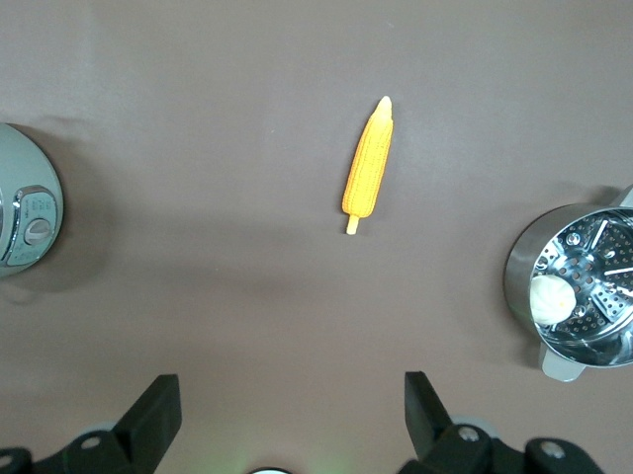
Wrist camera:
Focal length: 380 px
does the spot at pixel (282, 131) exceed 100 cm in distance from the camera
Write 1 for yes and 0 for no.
0

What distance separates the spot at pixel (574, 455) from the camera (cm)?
Depth: 9.3 cm.

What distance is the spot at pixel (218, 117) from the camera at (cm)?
Estimated at 59.1 cm.

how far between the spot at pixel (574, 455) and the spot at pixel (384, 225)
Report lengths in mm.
Estimated: 527 mm.

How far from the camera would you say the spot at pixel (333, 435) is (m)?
It's 0.676 m away.

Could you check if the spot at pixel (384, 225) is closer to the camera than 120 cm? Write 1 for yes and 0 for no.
1

